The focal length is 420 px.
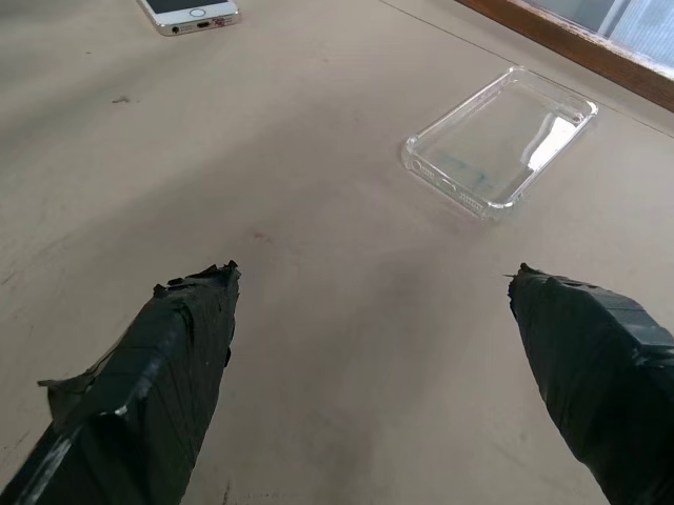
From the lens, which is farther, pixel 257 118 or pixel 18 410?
pixel 257 118

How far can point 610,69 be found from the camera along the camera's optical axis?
0.275 meters

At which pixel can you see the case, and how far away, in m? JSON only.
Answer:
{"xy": [498, 141], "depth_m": 0.222}

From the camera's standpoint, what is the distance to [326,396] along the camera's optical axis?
13.6 cm

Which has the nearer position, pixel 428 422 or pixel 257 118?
pixel 428 422

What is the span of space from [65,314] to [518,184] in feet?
0.671

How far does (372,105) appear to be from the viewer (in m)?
0.236

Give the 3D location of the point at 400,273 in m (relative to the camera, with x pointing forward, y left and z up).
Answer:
(0.170, -0.028, -0.009)

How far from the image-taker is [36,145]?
199 millimetres

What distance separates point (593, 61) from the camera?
279mm

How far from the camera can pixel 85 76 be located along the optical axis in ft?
0.774

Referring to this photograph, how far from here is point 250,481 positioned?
118 millimetres

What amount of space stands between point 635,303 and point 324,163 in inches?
6.07

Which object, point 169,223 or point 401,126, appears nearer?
point 169,223

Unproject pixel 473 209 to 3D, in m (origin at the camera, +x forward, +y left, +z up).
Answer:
(0.194, -0.066, 0.020)

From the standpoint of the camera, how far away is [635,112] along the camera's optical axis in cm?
25.8

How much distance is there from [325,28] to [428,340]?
233 millimetres

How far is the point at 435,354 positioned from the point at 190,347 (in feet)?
0.326
